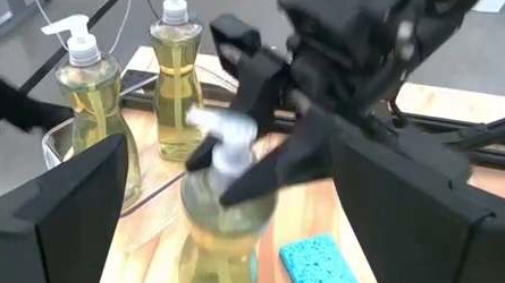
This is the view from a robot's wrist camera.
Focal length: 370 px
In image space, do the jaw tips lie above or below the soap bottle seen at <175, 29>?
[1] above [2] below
[2] below
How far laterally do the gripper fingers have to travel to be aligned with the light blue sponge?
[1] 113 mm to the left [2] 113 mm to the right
[2] 113 mm to the right
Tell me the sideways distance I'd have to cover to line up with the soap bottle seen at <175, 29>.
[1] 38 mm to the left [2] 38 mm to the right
[1] 38 mm to the left
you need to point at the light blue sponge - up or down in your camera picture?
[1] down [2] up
[1] down
